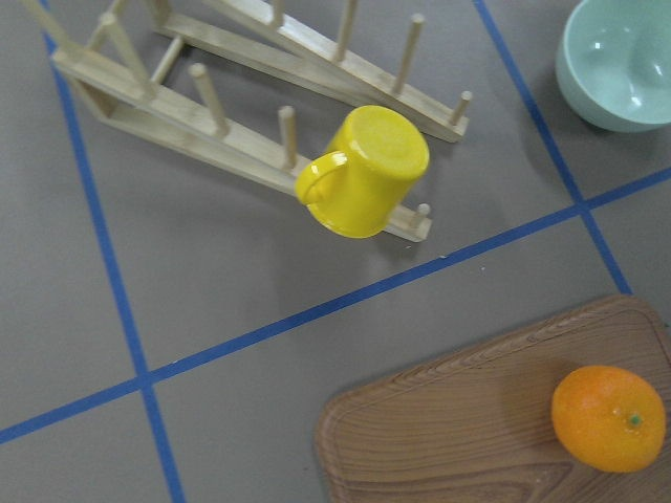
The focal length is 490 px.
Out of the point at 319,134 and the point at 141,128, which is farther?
the point at 319,134

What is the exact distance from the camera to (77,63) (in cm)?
31.9

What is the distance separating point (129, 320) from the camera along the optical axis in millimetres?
378

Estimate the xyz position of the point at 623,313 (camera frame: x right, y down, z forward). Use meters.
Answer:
(0.234, 0.049, 0.394)

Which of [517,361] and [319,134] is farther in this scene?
[319,134]

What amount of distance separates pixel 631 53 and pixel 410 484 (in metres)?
0.405

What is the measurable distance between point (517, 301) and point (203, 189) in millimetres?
274

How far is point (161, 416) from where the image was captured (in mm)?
365

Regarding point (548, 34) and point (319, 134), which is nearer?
point (319, 134)

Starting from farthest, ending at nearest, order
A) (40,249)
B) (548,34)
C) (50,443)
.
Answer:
(548,34) > (40,249) > (50,443)

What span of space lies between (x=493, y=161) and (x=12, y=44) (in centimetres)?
43.4

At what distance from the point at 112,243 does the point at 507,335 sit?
0.323 m

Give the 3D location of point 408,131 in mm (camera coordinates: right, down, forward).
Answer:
(43, -72, 287)

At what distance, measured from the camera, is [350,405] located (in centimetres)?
36.0

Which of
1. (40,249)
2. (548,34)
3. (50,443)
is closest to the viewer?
(50,443)

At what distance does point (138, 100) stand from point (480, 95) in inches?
11.35

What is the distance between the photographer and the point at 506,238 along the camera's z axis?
411mm

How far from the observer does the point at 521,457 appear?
0.359 meters

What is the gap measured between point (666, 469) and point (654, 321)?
11.4cm

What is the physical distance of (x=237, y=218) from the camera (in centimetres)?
40.0

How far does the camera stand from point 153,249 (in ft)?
1.283

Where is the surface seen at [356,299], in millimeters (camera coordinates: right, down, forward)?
(17, 37, 391)

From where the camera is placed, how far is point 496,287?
0.401 m
